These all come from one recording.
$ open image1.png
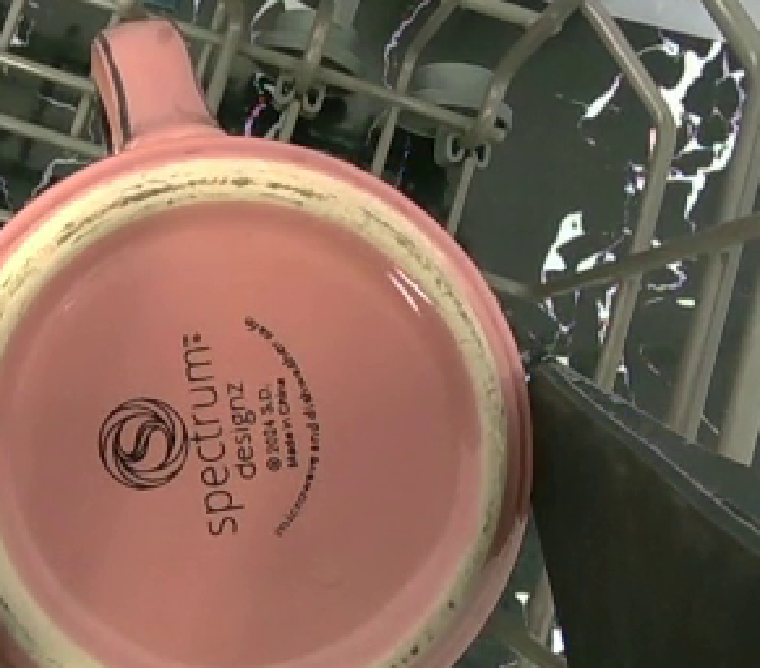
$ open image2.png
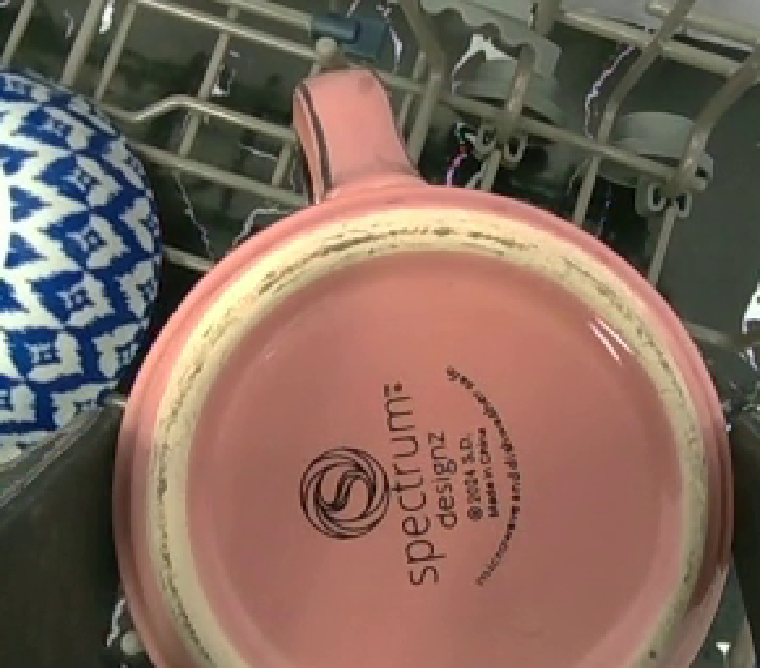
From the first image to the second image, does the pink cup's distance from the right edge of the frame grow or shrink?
Shrink.

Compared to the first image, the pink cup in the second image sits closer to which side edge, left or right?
Right.

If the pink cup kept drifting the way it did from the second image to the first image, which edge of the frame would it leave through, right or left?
Left.

